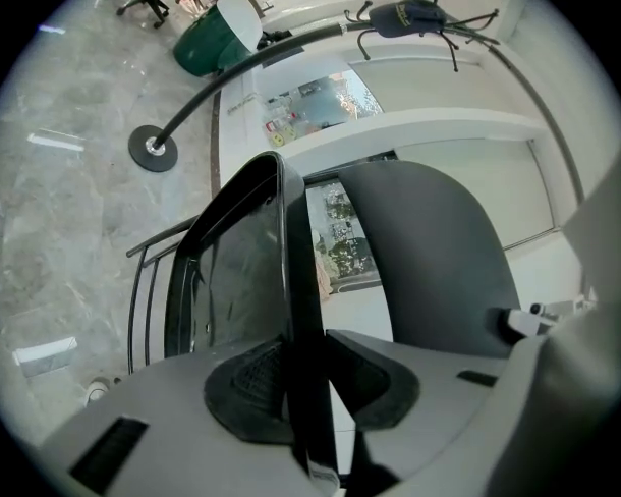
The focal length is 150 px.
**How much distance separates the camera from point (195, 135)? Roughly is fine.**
0.79 meters

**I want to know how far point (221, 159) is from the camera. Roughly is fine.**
0.88 meters

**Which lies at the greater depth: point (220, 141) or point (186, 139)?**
point (220, 141)

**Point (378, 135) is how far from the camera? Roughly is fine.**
0.66 meters

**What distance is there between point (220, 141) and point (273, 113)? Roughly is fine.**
0.43 meters

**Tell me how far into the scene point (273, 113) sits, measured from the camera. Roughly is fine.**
0.83 meters

